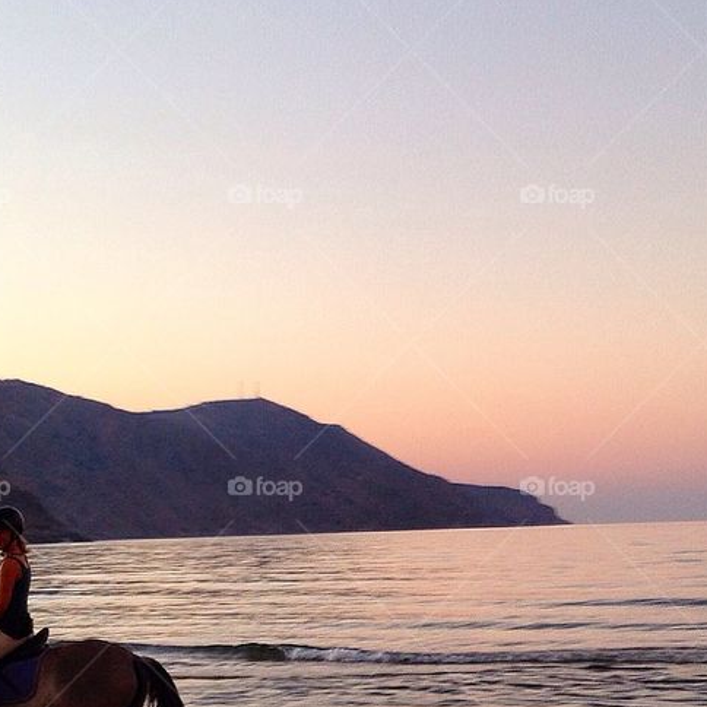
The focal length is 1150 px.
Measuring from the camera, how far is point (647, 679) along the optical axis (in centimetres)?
2533

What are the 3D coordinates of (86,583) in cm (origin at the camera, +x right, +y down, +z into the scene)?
(-1740, 1510, 7315)

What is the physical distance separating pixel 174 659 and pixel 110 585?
41890 millimetres

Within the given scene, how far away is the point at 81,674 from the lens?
1030cm

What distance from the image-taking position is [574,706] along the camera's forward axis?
834 inches

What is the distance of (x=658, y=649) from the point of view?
1256 inches

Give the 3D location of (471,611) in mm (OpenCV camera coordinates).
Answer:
(4830, 10721, 47534)

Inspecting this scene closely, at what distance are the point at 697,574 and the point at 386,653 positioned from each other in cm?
4329

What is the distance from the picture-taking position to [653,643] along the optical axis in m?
33.6

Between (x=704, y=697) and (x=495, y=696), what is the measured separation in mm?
3887

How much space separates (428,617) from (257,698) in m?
22.5

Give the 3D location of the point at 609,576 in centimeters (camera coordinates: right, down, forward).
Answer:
(1570, 1389, 7198)

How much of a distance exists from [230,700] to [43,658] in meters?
12.8

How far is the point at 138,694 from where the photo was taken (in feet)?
34.8

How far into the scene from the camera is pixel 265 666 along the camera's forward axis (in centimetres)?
2857

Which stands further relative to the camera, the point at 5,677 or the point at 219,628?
the point at 219,628

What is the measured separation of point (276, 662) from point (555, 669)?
718 centimetres

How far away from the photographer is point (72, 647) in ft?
34.2

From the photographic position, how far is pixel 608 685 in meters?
24.4
